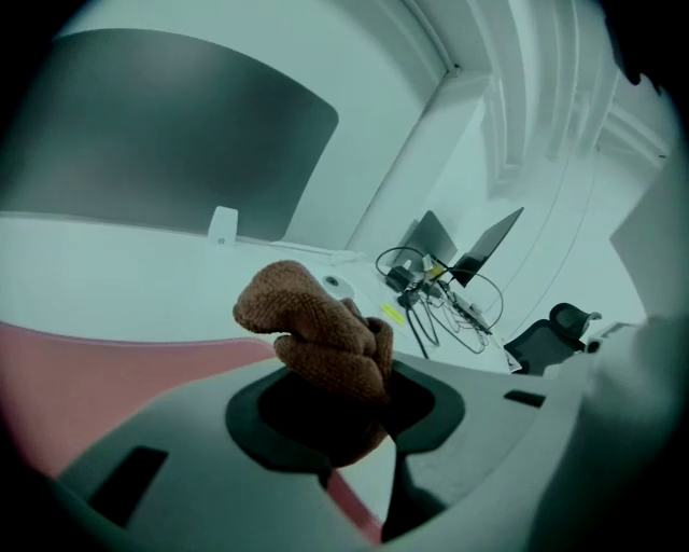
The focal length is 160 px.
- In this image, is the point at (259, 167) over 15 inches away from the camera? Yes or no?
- No.
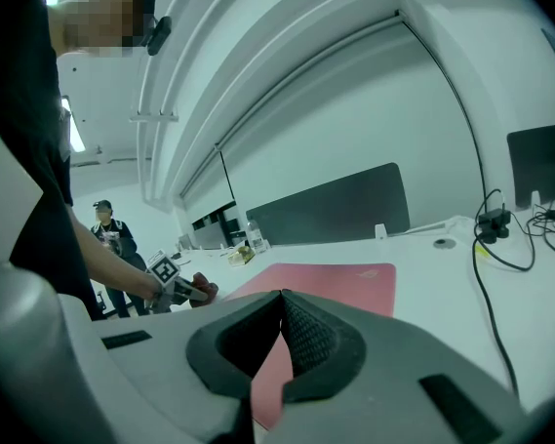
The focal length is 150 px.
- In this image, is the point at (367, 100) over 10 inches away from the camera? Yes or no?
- Yes.
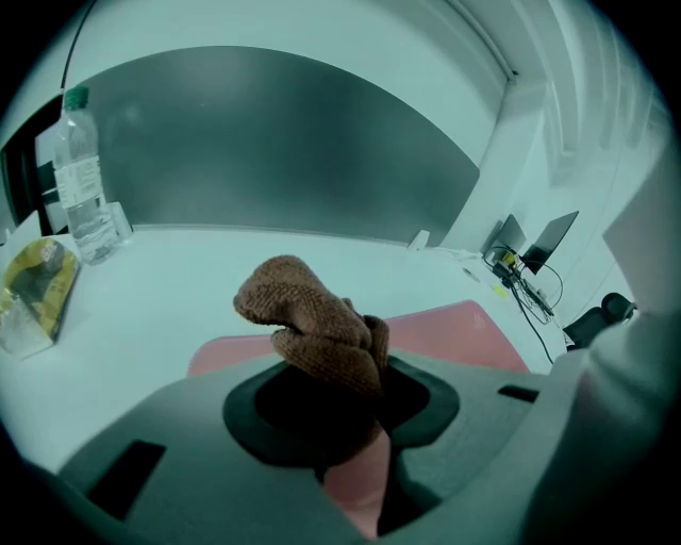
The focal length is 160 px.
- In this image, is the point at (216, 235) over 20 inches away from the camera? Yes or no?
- No.
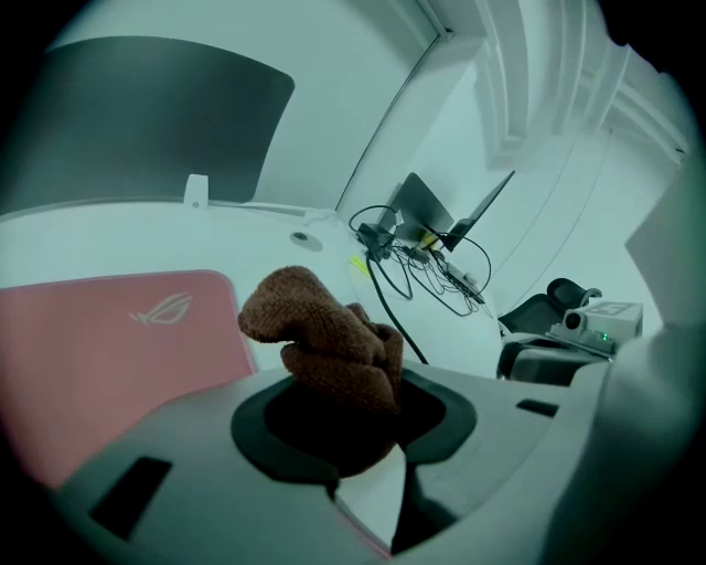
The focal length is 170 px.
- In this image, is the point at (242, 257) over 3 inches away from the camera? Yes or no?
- Yes.
